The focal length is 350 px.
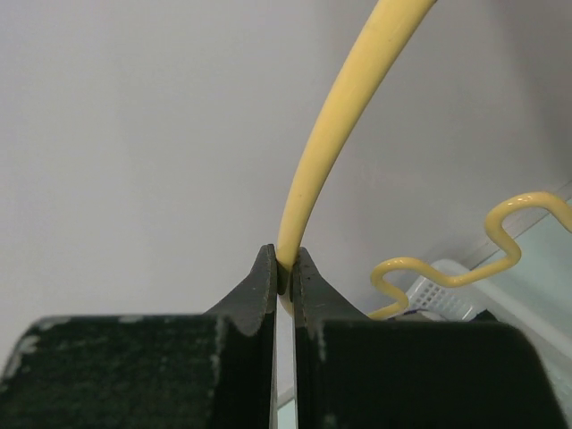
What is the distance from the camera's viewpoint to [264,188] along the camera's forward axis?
44.1 centimetres

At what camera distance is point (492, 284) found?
46.3 cm

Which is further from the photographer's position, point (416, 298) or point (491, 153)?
point (416, 298)

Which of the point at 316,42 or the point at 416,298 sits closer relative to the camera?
the point at 316,42

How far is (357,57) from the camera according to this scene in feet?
0.243

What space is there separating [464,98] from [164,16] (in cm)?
34.1

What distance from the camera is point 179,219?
447mm

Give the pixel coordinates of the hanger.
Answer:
(322,152)

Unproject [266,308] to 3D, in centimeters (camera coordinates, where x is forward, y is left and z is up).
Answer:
(8.5, 0.6, -2.2)

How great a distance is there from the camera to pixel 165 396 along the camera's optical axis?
30 mm

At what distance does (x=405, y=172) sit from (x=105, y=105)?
14.32 inches

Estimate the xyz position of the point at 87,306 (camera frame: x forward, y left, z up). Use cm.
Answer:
(52.1, 30.6, -13.4)

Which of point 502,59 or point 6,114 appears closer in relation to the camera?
point 6,114

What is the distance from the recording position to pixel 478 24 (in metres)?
0.366

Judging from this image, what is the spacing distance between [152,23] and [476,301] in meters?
0.562

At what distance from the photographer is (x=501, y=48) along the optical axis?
0.386 meters

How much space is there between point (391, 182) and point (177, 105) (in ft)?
0.945

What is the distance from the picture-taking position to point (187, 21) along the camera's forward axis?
313mm
